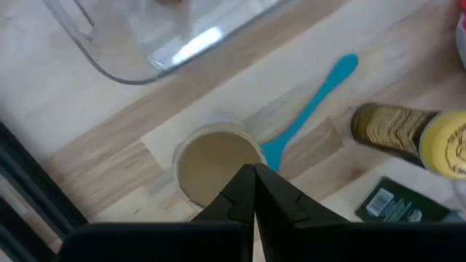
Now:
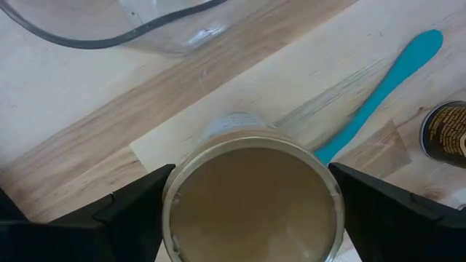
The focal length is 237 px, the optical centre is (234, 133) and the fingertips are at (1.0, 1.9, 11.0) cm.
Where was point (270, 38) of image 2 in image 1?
[240, 61]
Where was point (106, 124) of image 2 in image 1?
[123, 124]
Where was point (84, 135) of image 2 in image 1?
[106, 133]
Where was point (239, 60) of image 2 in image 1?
[218, 76]
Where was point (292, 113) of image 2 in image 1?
[256, 114]
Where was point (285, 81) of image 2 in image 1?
[251, 91]
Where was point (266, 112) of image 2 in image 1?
[238, 114]
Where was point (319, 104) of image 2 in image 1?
[275, 106]
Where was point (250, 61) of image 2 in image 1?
[227, 77]
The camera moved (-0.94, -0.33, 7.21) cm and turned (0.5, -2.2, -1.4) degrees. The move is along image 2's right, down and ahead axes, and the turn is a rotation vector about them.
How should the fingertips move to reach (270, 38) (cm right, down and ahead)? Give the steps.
Same point in image 1: (240, 61)
Lens distortion: small
Without the rotation = (240, 61) rotated by (-0.5, 2.2, 1.4) degrees = (251, 63)
Disparity in y = 63 - 38 = 25 px
Pixels from centre = 63 - 133 = -70 px
Depth = (focal length * move down - pixels from centre * move ahead) / disparity = (237 * (-0.33) - (-70) * 7.21) / 25 = (-78.21 - (-504.7)) / 25 = 426.49 / 25 = 17.1 cm
Right of the camera = (x - centre x) * depth / focal length = (270 - 234) * 17.1 / 237 = 2.6 cm
Down from the camera = (y - centre y) * depth / focal length = (38 - 133) * 17.1 / 237 = -6.9 cm
Offset = (right, down, depth) - fingertips = (2.6, -6.9, 17.1) - (1.0, 1.9, 11.0) = (1.6, -8.8, 6.1) cm
Would closing now pinch that exact spot? no
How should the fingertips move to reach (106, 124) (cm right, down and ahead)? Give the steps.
Same point in image 1: (123, 124)
Lens distortion: small
Without the rotation = (123, 124) rotated by (-0.5, 2.2, 1.4) degrees = (134, 124)
Disparity in x = 134 - 106 = 28 px
Pixels from centre = 134 - 234 = -100 px
Depth = (focal length * move right - pixels from centre * move ahead) / disparity = (237 * (-0.94) - (-100) * 7.21) / 28 = (-222.78 - (-721)) / 28 = 498.22 / 28 = 17.8 cm
Right of the camera = (x - centre x) * depth / focal length = (106 - 234) * 17.8 / 237 = -9.6 cm
Down from the camera = (y - centre y) * depth / focal length = (124 - 133) * 17.8 / 237 = -0.7 cm
Offset = (right, down, depth) - fingertips = (-9.6, -0.7, 17.8) - (1.0, 1.9, 11.0) = (-10.6, -2.6, 6.8) cm
Would closing now pinch that exact spot? no
